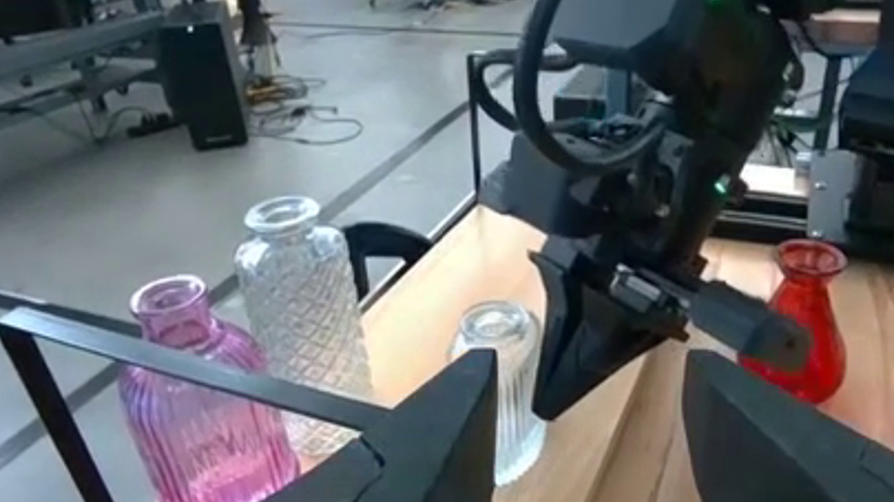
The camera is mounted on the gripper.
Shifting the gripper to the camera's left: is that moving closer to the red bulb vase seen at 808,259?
No.
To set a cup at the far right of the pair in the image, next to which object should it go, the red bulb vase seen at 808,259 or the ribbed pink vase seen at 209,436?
The red bulb vase.
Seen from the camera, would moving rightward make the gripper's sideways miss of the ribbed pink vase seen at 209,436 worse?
Yes.
